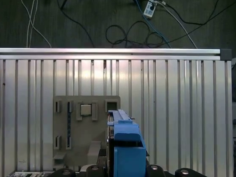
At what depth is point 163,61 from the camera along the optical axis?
555 millimetres

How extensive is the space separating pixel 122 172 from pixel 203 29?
5.391 ft

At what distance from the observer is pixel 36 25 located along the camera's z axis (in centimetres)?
135.9

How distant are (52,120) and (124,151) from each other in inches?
18.21

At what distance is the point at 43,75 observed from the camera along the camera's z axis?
526mm

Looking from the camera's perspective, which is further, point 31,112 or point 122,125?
point 31,112

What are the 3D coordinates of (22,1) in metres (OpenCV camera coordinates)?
(-0.787, -0.726, 1.365)

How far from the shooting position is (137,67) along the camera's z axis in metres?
0.548

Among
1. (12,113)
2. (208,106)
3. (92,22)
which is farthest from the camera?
(92,22)

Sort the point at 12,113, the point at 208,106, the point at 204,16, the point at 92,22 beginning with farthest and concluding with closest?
the point at 204,16, the point at 92,22, the point at 208,106, the point at 12,113

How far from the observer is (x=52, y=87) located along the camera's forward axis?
1.721 feet

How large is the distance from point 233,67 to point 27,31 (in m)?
1.693

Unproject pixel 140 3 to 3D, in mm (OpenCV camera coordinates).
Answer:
(189, -708, 1421)

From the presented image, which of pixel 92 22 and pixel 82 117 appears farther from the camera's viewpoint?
pixel 92 22

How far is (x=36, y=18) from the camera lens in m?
1.361

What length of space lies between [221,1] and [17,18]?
1.737m

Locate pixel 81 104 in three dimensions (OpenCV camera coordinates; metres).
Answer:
(-0.113, 0.050, 0.514)

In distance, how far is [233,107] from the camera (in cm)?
104.6

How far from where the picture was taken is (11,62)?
0.517 metres

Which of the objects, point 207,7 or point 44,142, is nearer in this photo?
point 44,142

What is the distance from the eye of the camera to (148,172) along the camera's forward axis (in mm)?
105

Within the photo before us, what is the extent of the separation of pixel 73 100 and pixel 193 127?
0.393 metres

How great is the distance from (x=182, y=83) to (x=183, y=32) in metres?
1.062
